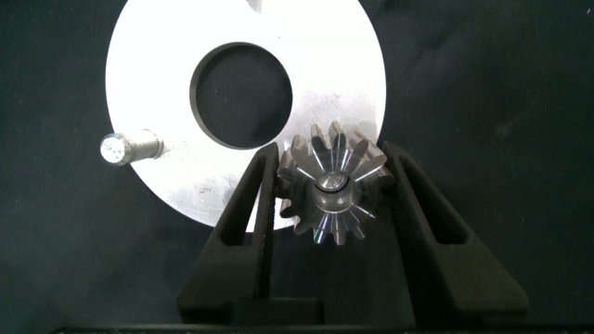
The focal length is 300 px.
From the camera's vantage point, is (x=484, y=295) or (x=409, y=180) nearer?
(x=484, y=295)

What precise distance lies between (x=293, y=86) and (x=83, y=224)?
147 mm

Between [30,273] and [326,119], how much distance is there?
8.08 inches

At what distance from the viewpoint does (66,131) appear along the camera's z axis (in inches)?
6.47

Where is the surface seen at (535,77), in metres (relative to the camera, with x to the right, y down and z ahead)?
(0.108, -0.042, 0.138)

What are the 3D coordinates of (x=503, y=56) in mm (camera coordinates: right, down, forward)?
(93, -51, 137)

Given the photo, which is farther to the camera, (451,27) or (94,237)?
(94,237)

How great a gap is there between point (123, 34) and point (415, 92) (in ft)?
0.473

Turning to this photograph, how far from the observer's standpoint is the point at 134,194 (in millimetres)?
168

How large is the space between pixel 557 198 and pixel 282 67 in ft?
0.490

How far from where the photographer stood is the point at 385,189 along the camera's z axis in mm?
106

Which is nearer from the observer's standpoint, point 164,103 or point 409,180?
point 409,180

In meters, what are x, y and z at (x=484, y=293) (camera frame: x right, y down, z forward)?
(0.039, 0.027, 0.064)

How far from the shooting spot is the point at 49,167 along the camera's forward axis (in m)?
0.170

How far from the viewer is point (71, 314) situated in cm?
18.9

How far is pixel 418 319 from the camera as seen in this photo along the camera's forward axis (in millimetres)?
83

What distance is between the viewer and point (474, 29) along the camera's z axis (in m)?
0.136

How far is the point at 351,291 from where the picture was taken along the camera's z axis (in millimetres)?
167

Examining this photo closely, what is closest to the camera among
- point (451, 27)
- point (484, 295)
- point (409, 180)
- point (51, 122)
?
point (484, 295)

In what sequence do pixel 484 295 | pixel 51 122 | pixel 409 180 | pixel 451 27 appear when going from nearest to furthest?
pixel 484 295
pixel 409 180
pixel 451 27
pixel 51 122

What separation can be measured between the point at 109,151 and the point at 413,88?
0.142 m

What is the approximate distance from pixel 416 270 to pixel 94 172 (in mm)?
172

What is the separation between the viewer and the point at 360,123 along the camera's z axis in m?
0.143
